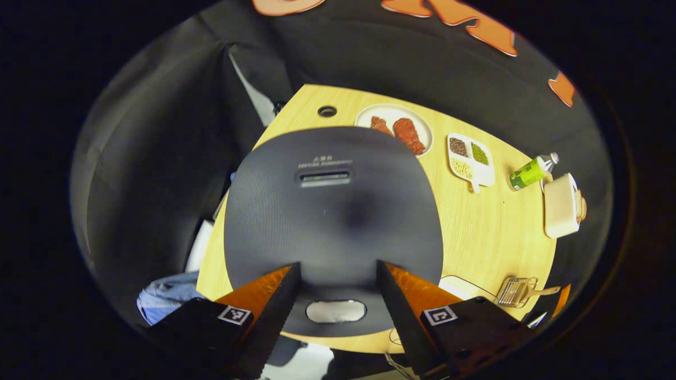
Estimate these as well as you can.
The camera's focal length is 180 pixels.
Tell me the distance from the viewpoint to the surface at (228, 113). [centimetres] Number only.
67.9

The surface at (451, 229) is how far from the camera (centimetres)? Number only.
32.2

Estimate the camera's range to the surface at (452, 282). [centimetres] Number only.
25.4

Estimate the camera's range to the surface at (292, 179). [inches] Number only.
6.7

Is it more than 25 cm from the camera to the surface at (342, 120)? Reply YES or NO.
YES

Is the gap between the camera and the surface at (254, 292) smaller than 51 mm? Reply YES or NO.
NO

